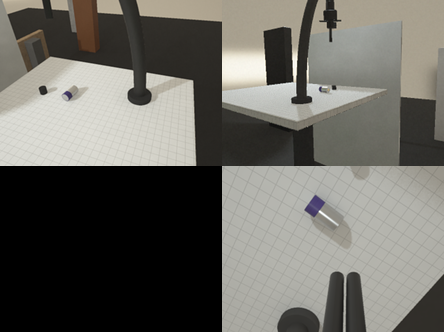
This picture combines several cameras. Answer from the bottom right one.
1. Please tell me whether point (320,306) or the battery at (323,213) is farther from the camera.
Point (320,306).
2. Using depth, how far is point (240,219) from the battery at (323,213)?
16.2 centimeters.
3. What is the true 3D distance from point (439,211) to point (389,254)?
11.7 centimeters.
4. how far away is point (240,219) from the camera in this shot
39.6 centimeters.
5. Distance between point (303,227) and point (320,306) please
17.7 centimeters.
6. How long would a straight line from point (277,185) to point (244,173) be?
5.7 centimeters.
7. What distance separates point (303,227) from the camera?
39.4 centimeters.
